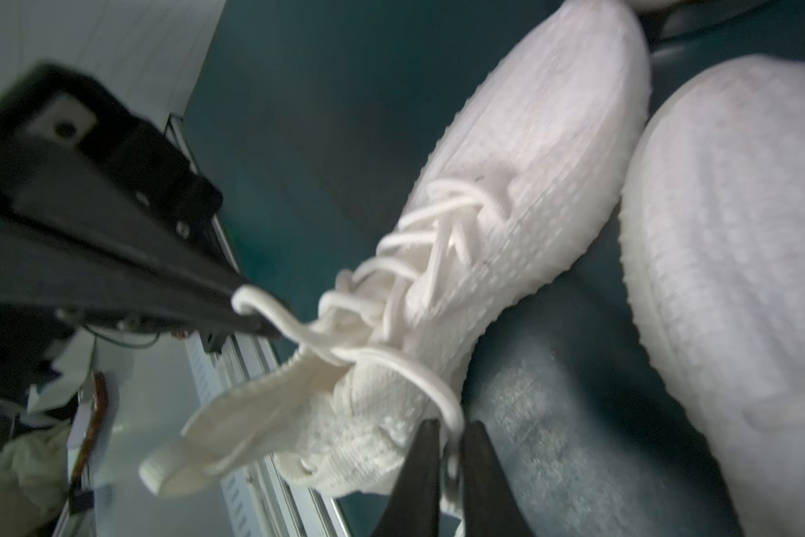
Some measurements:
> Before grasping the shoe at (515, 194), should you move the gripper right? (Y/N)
Y.
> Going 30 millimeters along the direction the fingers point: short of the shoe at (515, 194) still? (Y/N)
Y.
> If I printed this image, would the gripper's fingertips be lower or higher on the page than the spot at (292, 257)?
Lower.
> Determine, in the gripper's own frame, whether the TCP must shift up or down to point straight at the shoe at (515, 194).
Up.
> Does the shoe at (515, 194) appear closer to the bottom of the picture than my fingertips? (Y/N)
N.
